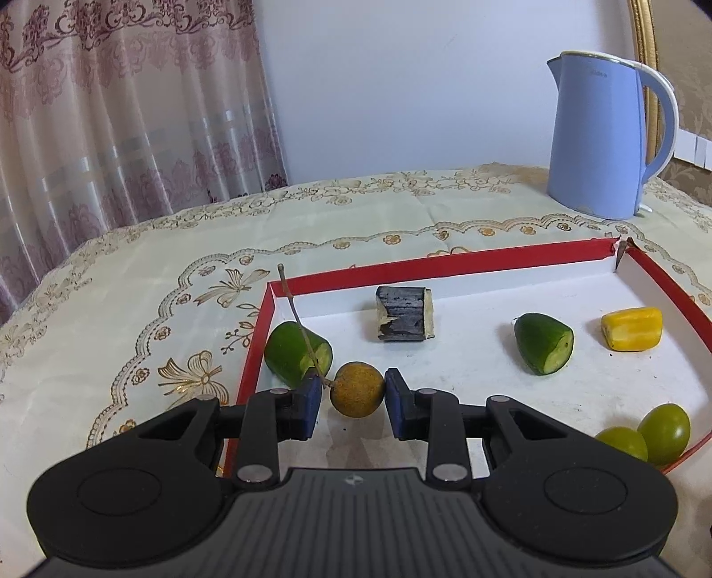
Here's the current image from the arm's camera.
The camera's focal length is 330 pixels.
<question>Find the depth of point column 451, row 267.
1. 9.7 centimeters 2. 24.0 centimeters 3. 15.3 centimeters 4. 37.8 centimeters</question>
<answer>2. 24.0 centimeters</answer>
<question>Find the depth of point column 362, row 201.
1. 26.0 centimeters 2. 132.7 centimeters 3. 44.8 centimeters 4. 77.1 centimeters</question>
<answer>3. 44.8 centimeters</answer>
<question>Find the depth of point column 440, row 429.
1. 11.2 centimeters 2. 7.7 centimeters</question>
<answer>2. 7.7 centimeters</answer>
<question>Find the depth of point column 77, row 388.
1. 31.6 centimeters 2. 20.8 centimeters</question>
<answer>2. 20.8 centimeters</answer>
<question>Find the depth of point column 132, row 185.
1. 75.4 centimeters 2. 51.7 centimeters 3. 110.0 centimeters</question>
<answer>1. 75.4 centimeters</answer>
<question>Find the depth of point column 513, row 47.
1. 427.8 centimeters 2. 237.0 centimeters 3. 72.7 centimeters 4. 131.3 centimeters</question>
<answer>3. 72.7 centimeters</answer>
